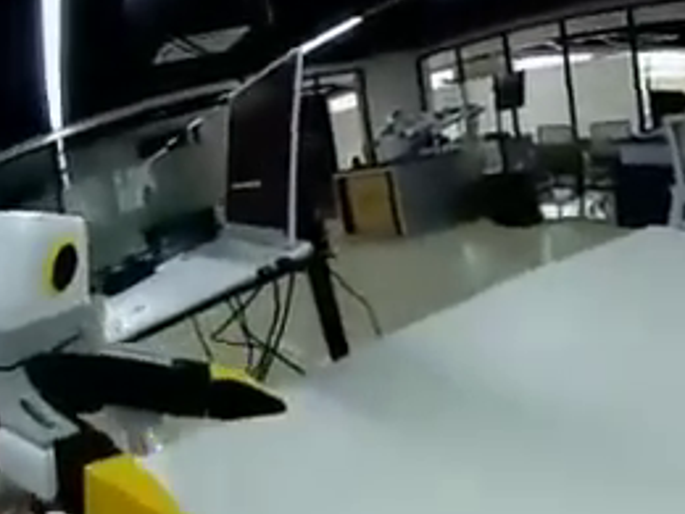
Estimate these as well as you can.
The actual distance between pixel (417, 301) and pixel (356, 119) is close to 10.8 ft.
The distance of pixel (104, 217) from pixel (22, 483) is about 18.5 ft.
The distance between the lens and pixel (417, 301) is 10.1 ft.
Of pixel (119, 512) and pixel (356, 119), the one nearer the lens is pixel (119, 512).
Pixel (602, 114) appears at a camera distance of 15.7 ft.
The camera depth at pixel (22, 483) is 0.7 ft.
The distance from the camera to pixel (148, 457) is 1.9 ft.
The z-distance from the camera to pixel (104, 217) is 17.5 ft.
